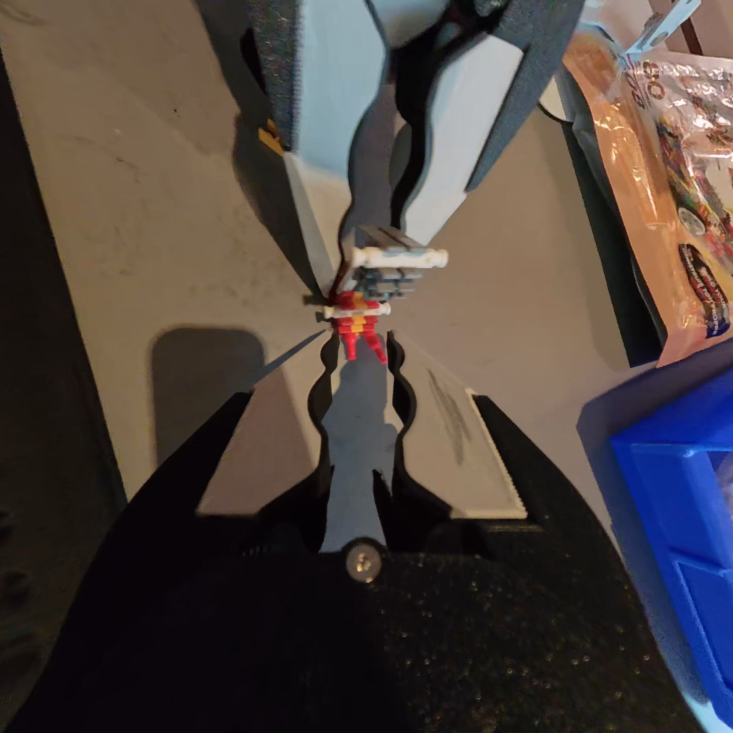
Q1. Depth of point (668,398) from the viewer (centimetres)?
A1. about 22.2 cm

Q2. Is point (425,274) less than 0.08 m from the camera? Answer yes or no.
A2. no

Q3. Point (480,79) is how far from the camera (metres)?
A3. about 0.097 m

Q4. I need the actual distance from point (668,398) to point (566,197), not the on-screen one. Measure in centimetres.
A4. about 16.2 cm

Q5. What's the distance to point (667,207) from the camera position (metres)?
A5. about 0.216 m

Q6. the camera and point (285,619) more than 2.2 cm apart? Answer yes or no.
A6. yes

